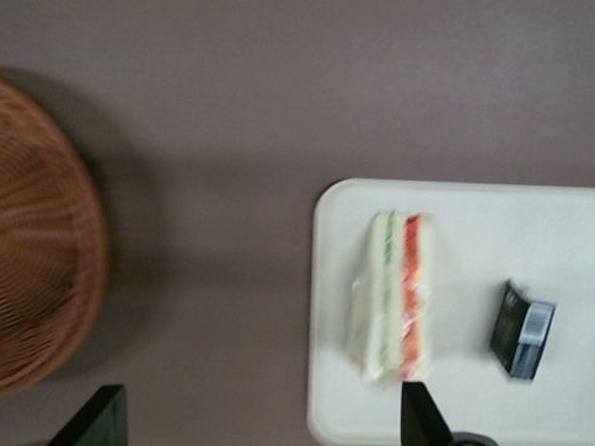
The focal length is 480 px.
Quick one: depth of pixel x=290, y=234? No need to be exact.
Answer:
44 centimeters from the camera.
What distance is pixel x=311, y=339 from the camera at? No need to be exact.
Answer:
Close to 46 centimeters.
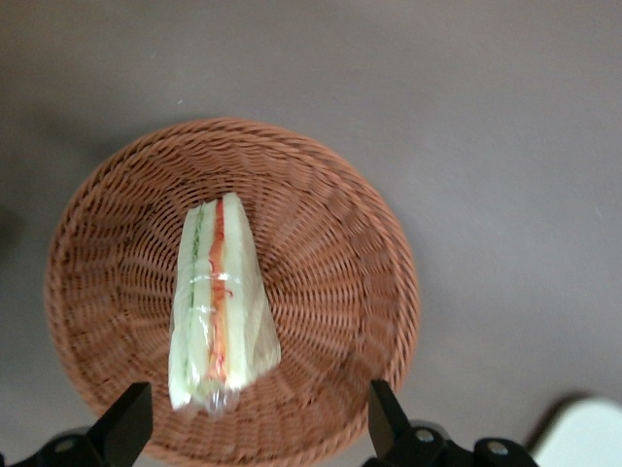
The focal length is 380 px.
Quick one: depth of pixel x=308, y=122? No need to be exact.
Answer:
32 centimeters from the camera.
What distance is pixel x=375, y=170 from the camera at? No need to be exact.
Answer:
Close to 32 centimeters.
